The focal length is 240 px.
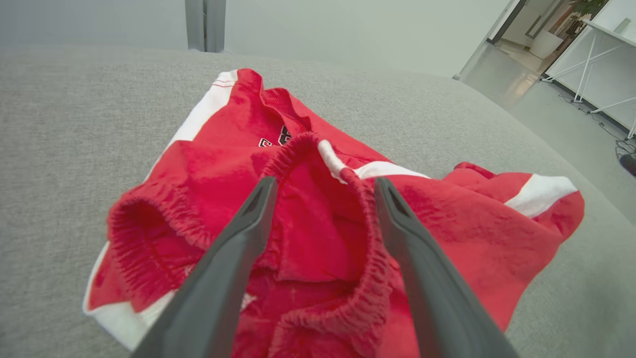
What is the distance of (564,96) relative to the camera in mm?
2899

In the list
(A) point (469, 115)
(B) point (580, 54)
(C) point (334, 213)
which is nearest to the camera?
(C) point (334, 213)

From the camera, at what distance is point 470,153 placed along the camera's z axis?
298mm

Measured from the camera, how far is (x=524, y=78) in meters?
2.869

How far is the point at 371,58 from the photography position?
2.483ft

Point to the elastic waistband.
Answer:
(370, 225)

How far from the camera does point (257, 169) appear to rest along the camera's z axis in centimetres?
13.2

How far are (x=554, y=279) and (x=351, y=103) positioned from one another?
260mm

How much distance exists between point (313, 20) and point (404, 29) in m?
0.307

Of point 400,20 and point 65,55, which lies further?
point 400,20

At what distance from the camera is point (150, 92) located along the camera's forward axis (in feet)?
0.648

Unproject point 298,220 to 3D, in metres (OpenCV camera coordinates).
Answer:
(-0.010, 0.025, 0.125)

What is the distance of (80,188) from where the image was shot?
0.129m

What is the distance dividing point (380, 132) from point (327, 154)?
0.158 metres

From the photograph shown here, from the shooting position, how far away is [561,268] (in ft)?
0.714

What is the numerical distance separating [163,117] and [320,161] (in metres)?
0.135

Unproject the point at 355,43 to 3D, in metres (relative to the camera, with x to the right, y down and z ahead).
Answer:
(0.108, -0.370, 0.690)
